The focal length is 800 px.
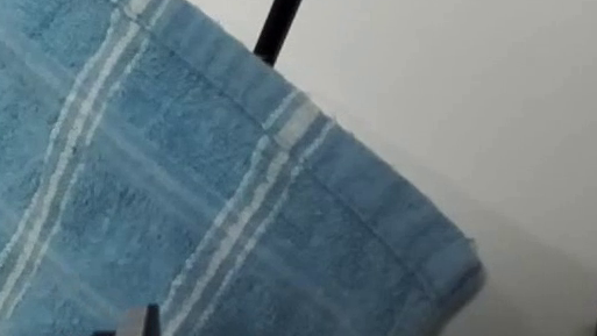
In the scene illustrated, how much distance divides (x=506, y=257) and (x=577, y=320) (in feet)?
0.066

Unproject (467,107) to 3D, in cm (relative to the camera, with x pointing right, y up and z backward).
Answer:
(3.8, 1.3, -18.8)

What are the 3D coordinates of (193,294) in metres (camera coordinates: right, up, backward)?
(-0.030, -0.036, -0.222)

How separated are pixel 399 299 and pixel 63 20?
12.6cm

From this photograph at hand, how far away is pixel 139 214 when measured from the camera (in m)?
0.227

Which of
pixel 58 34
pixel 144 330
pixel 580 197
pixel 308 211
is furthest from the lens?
pixel 58 34

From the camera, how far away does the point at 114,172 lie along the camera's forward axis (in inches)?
8.98

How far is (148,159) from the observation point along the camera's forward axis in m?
0.223

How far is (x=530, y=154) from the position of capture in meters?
0.184

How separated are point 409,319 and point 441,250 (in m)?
0.019

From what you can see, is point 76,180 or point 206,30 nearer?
point 206,30

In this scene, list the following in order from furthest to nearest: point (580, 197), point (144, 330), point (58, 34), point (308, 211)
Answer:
point (58, 34), point (308, 211), point (580, 197), point (144, 330)

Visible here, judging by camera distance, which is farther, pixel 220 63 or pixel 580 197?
pixel 220 63

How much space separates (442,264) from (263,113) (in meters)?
0.059

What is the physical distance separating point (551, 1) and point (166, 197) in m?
0.109

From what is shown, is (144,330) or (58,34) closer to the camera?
(144,330)

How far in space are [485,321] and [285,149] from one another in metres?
0.064

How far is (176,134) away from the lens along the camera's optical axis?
0.719 ft

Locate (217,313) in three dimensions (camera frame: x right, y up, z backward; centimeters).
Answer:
(-2.3, -4.1, -21.9)

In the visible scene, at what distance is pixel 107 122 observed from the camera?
228 mm

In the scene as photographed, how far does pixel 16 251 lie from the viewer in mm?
248

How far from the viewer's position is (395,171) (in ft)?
0.639

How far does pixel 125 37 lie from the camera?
0.224 metres
